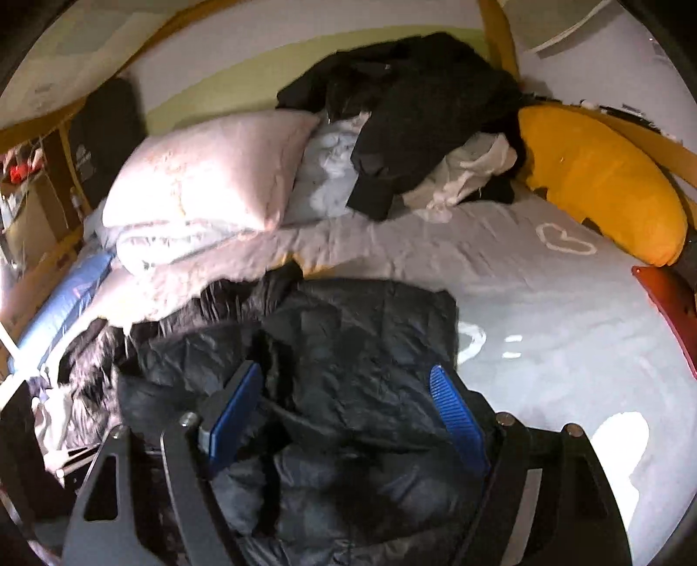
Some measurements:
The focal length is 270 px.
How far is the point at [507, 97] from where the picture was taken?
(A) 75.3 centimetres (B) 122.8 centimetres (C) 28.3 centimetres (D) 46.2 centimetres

D

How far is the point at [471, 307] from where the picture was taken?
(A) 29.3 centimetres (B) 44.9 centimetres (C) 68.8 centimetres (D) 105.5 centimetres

A

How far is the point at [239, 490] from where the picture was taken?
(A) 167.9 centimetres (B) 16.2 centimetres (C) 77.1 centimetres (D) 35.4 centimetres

B

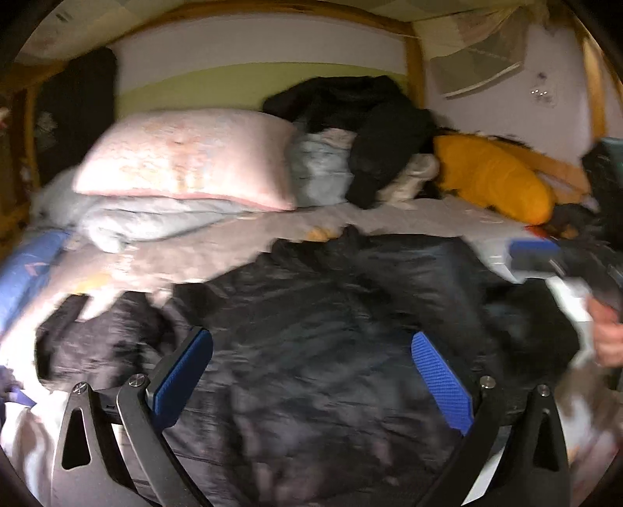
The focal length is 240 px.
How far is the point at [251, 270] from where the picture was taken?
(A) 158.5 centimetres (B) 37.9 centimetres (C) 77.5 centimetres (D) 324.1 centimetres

B

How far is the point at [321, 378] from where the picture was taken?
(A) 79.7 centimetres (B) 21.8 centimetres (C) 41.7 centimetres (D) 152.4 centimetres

B

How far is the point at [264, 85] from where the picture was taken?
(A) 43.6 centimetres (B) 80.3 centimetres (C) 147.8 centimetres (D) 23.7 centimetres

B

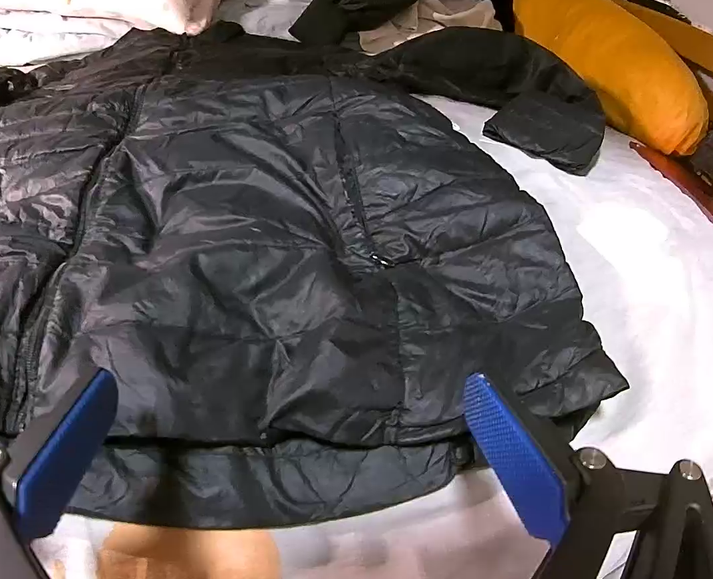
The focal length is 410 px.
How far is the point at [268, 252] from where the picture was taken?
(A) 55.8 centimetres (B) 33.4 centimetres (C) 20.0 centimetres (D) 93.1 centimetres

C

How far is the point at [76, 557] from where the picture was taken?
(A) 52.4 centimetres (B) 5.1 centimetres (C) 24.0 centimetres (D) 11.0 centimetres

D

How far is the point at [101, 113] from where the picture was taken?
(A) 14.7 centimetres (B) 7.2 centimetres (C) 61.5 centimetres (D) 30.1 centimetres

D

